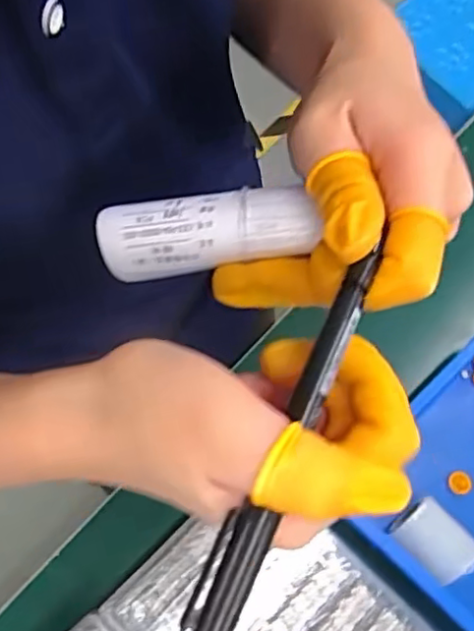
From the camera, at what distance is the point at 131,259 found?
254 millimetres

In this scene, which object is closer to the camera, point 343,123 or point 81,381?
point 81,381

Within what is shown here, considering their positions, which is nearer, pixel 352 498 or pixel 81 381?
pixel 352 498

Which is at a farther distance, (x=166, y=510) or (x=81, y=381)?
(x=166, y=510)

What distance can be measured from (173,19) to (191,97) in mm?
42

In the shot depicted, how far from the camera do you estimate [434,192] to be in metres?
0.208

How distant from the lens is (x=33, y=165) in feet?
0.825

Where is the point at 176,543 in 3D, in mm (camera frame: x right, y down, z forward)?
(-46, 174, 461)

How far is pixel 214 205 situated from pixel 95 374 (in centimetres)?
8.3

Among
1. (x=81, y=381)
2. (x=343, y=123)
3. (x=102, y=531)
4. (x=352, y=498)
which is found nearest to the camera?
(x=352, y=498)

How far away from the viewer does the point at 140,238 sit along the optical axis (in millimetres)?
249

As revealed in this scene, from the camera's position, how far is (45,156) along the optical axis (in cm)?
25.4

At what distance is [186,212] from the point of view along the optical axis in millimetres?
245

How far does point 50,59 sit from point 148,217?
0.198 ft

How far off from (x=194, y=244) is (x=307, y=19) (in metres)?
0.144

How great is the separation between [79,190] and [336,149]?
4.51 inches

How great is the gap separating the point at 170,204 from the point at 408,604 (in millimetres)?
368

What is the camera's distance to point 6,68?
8.58 inches

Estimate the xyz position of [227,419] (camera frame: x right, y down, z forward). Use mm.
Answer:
(-3, 28, 165)

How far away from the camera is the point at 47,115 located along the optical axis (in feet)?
0.797

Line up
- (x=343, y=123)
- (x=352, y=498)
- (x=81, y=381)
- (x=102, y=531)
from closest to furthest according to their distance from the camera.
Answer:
1. (x=352, y=498)
2. (x=81, y=381)
3. (x=343, y=123)
4. (x=102, y=531)

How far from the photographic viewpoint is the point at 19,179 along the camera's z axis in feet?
0.814

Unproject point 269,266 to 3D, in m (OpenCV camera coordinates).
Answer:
(0.011, -0.016, 0.237)
